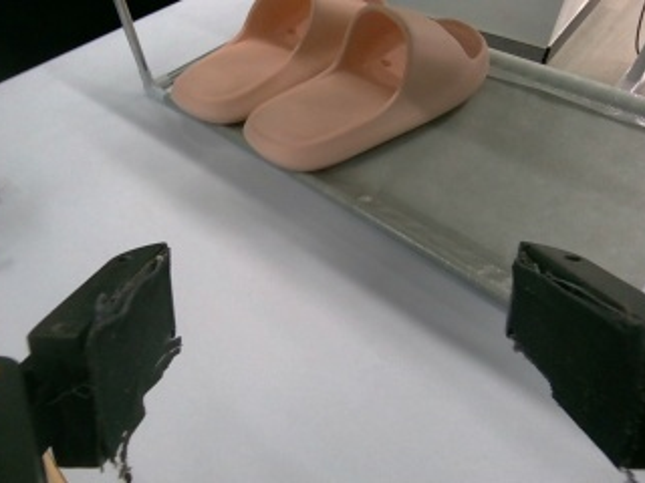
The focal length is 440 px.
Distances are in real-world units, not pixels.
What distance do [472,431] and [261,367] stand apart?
0.397ft

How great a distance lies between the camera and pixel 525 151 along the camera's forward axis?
361 millimetres

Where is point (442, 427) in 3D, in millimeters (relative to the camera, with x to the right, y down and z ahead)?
(63, 99, 235)

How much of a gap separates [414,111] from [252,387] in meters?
0.25

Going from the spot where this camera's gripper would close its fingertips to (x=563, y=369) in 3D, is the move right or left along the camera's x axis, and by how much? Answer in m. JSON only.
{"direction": "right", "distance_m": 0.040}

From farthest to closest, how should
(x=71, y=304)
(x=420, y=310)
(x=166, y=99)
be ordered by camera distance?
(x=166, y=99) > (x=420, y=310) > (x=71, y=304)

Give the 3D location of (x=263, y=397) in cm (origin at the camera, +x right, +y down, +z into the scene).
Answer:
(-3.4, 8.9, 24.8)

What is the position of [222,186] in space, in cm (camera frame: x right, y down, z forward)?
(-8.2, -4.6, 35.6)

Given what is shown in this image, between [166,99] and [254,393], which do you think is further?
[166,99]

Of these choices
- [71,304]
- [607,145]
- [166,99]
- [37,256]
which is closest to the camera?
[71,304]

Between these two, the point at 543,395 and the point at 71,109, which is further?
the point at 71,109

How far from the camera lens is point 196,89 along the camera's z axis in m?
0.38

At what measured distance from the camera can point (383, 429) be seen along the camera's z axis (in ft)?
0.77

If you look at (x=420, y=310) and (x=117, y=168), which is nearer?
(x=420, y=310)

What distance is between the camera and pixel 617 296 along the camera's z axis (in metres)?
0.07

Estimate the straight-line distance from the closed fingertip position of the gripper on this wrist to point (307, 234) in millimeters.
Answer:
209

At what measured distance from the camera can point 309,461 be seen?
227mm

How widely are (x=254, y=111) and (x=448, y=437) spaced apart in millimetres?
273

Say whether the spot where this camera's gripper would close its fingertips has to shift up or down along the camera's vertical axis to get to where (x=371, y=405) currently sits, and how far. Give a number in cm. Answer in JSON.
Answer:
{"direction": "down", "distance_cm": 8.4}

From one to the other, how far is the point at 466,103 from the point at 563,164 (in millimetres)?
102

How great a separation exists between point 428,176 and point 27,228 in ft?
1.05

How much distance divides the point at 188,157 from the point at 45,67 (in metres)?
0.27

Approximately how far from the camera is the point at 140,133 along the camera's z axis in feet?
1.33

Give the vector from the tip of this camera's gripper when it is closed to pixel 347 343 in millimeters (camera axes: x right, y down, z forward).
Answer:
(11, 55, 154)

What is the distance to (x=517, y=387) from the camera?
0.25 m

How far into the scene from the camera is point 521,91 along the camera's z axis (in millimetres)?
412

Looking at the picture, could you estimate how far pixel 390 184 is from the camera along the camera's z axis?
0.34 metres
